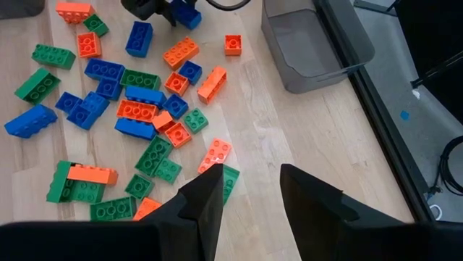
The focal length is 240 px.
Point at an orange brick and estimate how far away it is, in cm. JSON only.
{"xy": [185, 49], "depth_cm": 44.0}
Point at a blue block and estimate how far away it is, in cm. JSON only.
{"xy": [34, 119], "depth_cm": 38.8}
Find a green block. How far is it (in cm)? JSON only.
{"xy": [40, 83], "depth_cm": 41.5}
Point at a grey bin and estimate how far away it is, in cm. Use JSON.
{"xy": [311, 28], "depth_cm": 48.1}
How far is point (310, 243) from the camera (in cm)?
7.6
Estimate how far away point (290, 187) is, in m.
0.092
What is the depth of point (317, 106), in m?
0.436
